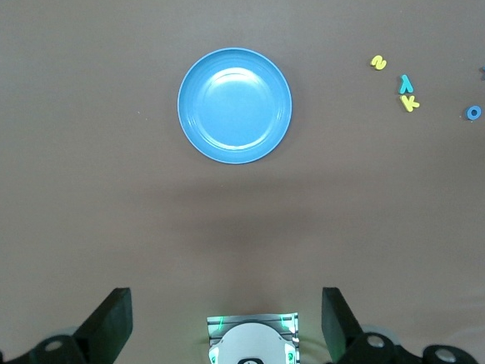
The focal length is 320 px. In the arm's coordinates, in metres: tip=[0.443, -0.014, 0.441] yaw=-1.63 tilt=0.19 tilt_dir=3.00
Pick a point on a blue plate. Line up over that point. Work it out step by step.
Blue plate: pixel (233, 98)
Spot straight below the gripper: (246, 141)
Error right in the image ≈ -0.021 m
Error up in the image ≈ 0.076 m
Image right, in the arm's axes = (cos(yaw), sin(yaw)) = (cos(-1.63), sin(-1.63)) = (-0.059, -0.998)
Image up, in the arm's axes = (-sin(yaw), cos(yaw)) = (0.998, -0.059)
Move = error right · image right + error up · image up = -0.021 · (-0.059, -0.998) + 0.076 · (0.998, -0.059) = (0.077, 0.016) m
Target = tip + move = (0.443, -0.014) + (0.077, 0.016) = (0.520, 0.002) m
Distance to move = √(0.077² + 0.016²) = 0.079 m
Lined up before moving (within 0.02 m)? 0.079 ≥ 0.02, so no
